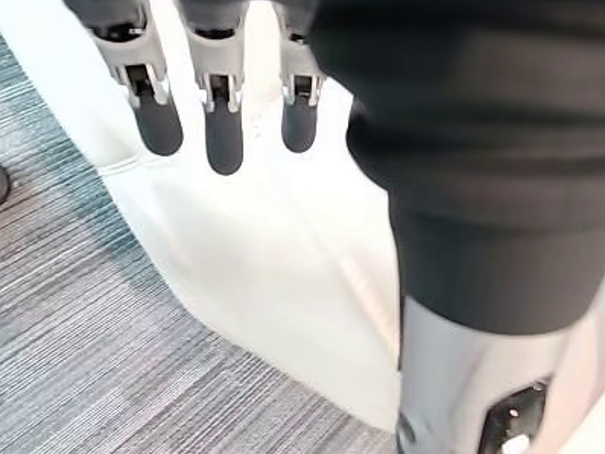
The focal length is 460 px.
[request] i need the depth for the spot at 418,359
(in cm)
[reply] 7.4
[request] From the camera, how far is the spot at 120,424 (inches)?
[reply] 22.6
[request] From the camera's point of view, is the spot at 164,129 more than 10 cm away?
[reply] yep
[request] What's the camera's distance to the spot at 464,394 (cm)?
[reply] 7.1
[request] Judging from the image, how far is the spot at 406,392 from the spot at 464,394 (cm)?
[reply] 1.3
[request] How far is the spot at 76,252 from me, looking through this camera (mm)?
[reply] 559
